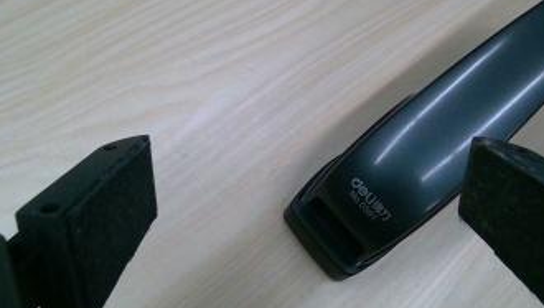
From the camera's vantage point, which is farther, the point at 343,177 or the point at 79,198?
the point at 343,177

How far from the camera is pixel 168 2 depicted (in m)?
0.235

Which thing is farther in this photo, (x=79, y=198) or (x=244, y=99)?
(x=244, y=99)

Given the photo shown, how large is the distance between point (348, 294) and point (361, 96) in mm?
119

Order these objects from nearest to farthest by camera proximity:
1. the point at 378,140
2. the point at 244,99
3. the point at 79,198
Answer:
the point at 79,198, the point at 378,140, the point at 244,99

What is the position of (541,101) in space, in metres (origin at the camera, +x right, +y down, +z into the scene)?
(0.122, -0.024, 0.156)

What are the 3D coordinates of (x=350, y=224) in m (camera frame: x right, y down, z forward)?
(0.033, 0.030, 0.152)

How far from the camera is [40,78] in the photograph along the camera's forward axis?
198mm

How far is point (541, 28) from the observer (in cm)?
16.1

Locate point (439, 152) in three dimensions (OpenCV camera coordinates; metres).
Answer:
(0.070, -0.001, 0.147)

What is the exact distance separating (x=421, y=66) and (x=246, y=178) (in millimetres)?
148

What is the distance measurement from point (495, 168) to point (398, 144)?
0.064m

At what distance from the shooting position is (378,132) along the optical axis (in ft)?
0.504

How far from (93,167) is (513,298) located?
0.687 ft

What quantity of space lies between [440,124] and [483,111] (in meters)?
0.021

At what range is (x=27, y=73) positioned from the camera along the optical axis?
198 millimetres

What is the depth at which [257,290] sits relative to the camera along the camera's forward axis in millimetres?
168

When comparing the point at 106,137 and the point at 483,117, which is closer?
the point at 483,117

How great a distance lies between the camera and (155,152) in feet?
0.622

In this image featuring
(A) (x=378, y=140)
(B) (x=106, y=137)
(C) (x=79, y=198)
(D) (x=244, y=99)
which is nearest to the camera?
(C) (x=79, y=198)

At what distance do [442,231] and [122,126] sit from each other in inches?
7.21

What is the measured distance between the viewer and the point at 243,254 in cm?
17.4

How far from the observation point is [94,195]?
7.2 cm
